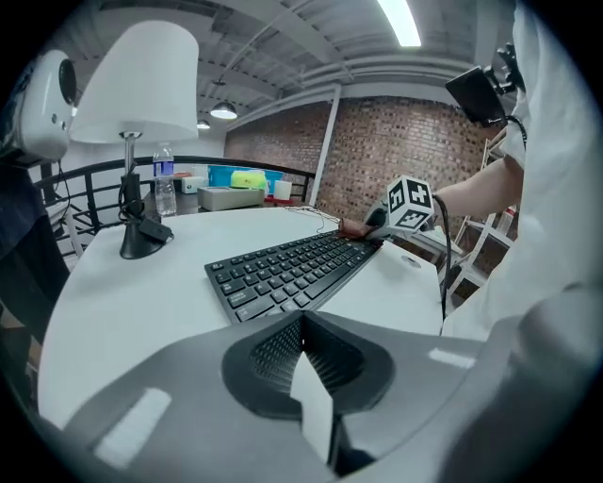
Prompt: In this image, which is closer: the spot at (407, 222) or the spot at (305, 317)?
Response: The spot at (305, 317) is closest.

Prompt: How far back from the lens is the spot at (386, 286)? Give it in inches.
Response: Its depth is about 9.2 inches.

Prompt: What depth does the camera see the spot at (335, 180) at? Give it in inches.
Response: Roughly 83.6 inches from the viewpoint.

